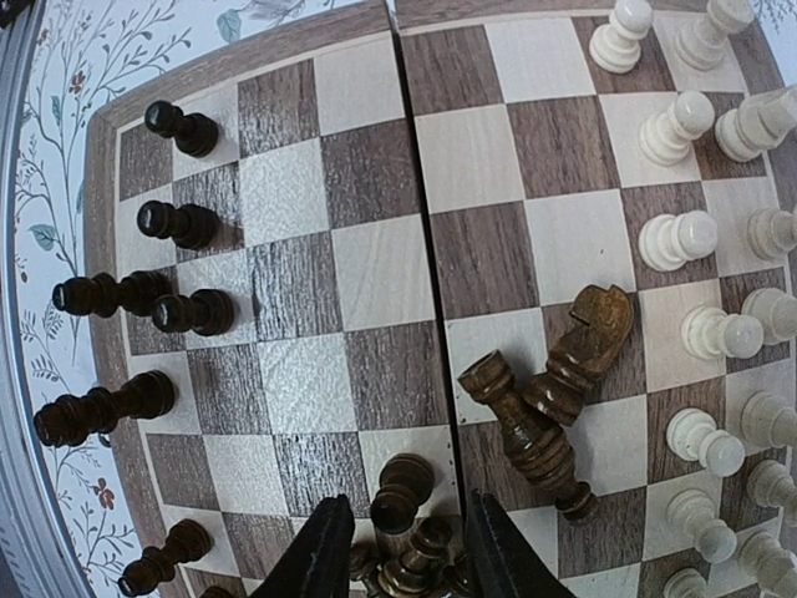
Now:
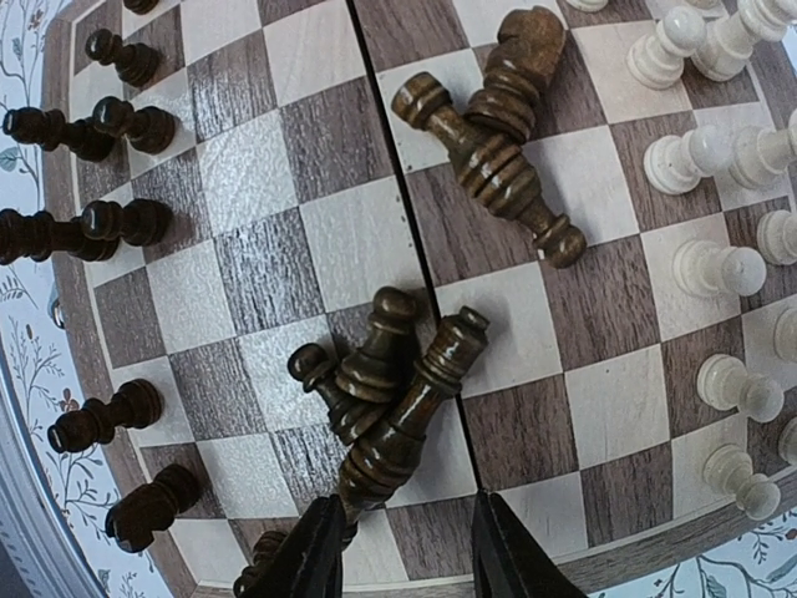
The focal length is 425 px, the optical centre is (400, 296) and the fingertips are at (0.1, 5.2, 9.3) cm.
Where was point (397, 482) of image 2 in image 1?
out of view
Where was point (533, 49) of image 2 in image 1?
[600, 347]
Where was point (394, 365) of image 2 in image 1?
[426, 576]
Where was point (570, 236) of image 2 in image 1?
[588, 509]
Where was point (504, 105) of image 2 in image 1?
[561, 405]
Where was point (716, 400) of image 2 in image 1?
out of view
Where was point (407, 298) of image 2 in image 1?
[445, 530]
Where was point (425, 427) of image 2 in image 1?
out of view
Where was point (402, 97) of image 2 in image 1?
[471, 379]
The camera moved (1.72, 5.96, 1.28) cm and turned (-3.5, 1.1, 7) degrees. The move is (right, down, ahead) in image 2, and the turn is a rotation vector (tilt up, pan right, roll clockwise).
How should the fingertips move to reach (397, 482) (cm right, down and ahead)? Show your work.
Match in image 1: out of view, so can't triangulate
Depth by eye ≈ 10.2 cm
Right of the camera ≈ -0.1 cm
Down from the camera ≈ 4.8 cm
Offset = (right, down, depth) - fingertips = (-0.1, 4.8, 10.2) - (0.1, 5.2, 9.3) = (-0.2, -0.4, 0.9) cm
Is that point where the fingertips would close? maybe
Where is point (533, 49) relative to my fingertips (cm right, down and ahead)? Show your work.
Match in image 1: (600, 347)
Lens distortion: too large to triangulate
Depth by eye ≈ 8.7 cm
Right of the camera ≈ 3.2 cm
Down from the camera ≈ -5.9 cm
Offset = (right, down, depth) - fingertips = (3.2, -5.9, 8.7) - (0.1, 5.2, 9.3) = (3.1, -11.1, -0.6) cm
Is that point where the fingertips would close? no
